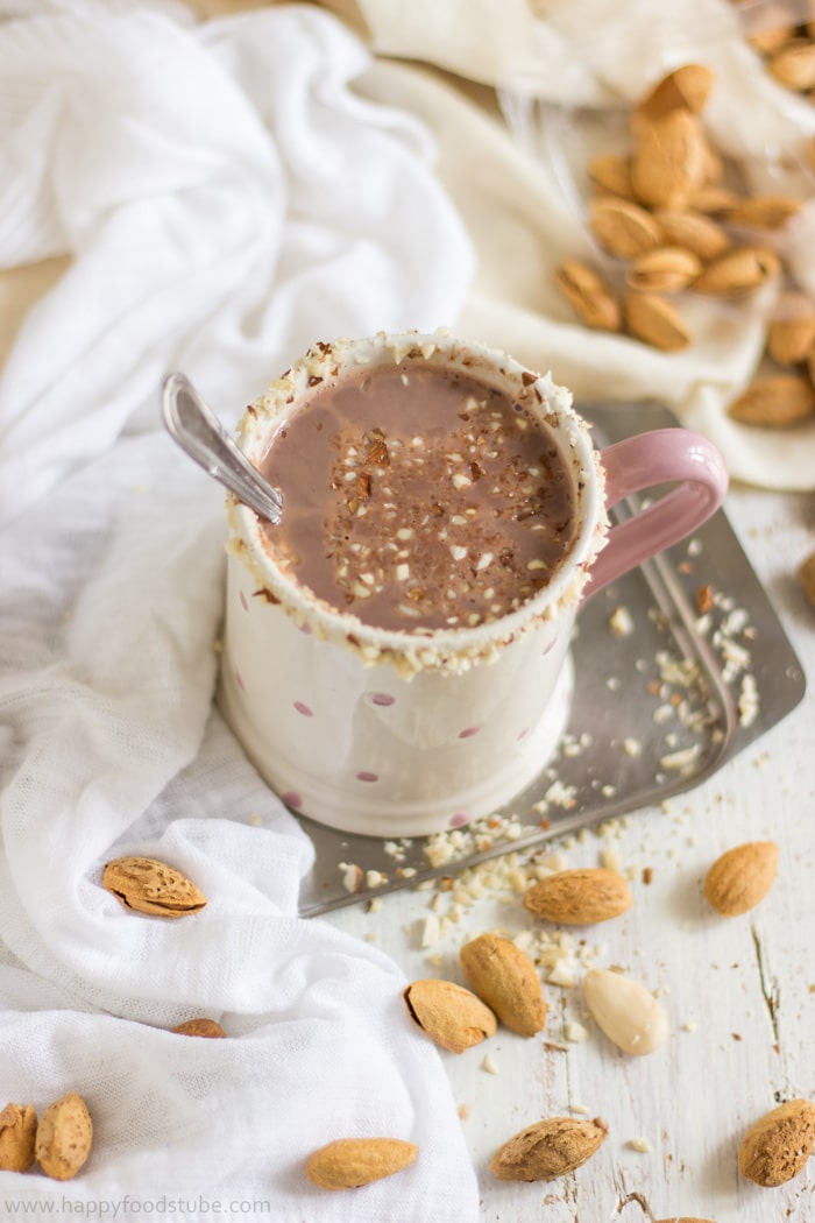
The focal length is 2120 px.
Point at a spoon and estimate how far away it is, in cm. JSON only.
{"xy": [215, 447], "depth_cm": 49.8}
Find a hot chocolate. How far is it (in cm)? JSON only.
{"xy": [418, 499], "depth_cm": 52.9}
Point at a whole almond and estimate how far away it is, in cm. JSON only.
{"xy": [548, 1149], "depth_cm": 54.4}
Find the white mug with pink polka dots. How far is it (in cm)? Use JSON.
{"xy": [433, 681], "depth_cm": 51.8}
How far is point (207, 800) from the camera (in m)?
0.584
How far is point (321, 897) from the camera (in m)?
0.577
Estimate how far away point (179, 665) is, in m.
0.587
